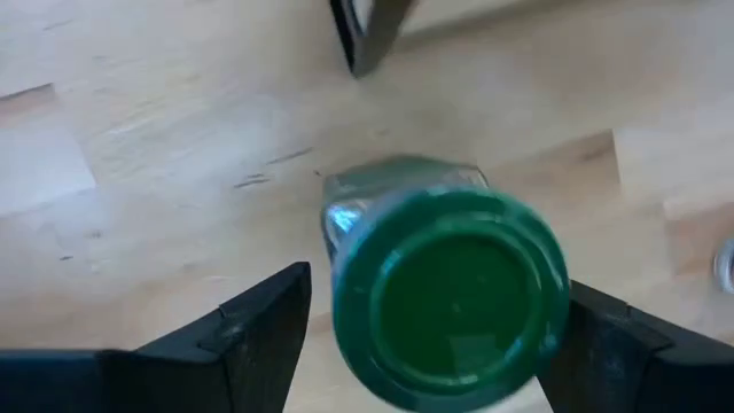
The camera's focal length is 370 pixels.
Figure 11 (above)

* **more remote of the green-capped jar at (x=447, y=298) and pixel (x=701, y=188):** pixel (x=701, y=188)
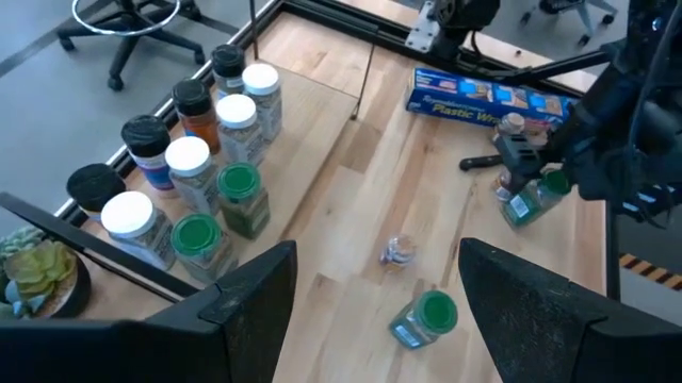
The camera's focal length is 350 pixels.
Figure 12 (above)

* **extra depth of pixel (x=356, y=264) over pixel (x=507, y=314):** 40.6 centimetres
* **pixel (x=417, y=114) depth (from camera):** 65.0 centimetres
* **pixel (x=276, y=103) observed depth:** 46.7 centimetres
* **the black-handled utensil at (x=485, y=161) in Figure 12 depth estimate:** 59.9 centimetres
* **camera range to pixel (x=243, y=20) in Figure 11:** 15.0 centimetres
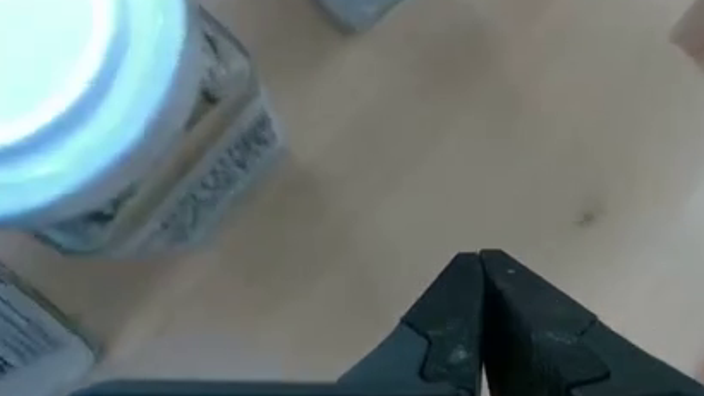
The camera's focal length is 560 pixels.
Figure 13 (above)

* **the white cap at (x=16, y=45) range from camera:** 6.2 centimetres
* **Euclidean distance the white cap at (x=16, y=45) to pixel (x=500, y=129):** 14.0 centimetres
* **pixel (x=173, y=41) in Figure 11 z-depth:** 14.9 centimetres
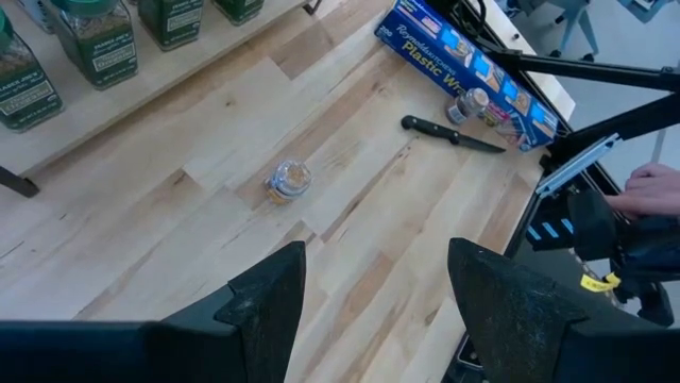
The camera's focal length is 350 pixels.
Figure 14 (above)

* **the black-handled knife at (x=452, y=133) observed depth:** 54.0 centimetres
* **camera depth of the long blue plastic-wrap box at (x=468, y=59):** 52.8 centimetres
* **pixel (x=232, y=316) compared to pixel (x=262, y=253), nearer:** pixel (x=232, y=316)
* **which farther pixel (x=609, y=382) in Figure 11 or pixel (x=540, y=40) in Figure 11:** pixel (x=540, y=40) in Figure 11
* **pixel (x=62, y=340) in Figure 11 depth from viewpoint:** 16.8 centimetres
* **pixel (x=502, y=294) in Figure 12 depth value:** 8.1 centimetres
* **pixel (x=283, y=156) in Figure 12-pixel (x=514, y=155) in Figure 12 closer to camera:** pixel (x=514, y=155) in Figure 12
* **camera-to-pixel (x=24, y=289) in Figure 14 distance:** 28.7 centimetres
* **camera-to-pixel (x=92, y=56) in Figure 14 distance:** 26.4 centimetres
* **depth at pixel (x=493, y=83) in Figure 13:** 17.6 centimetres
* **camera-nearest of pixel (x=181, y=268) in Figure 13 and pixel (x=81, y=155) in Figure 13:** pixel (x=81, y=155) in Figure 13
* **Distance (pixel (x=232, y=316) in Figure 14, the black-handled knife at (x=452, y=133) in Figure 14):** 53.0 centimetres
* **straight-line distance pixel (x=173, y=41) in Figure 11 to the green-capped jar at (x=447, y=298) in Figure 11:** 15.1 centimetres
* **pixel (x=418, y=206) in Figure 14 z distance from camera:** 49.0 centimetres
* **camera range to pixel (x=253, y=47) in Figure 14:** 43.5 centimetres
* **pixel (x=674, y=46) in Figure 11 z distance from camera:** 17.1 centimetres
